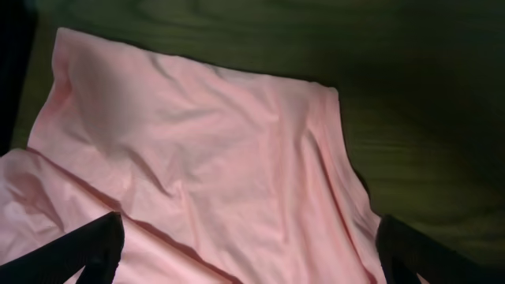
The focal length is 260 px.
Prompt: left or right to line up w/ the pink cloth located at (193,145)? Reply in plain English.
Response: Horizontally, the pink cloth is offset from the gripper to the left.

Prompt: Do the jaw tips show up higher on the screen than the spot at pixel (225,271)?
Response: Yes.

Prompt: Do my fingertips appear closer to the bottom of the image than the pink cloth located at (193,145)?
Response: Yes.

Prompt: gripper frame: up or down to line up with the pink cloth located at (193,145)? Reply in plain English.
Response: For pointing at the pink cloth located at (193,145), the required vertical shift in the gripper frame is down.

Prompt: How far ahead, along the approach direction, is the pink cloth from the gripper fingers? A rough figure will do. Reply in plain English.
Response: Moving straight along its axis, the tool tip reaches the level of the pink cloth after 19 cm.

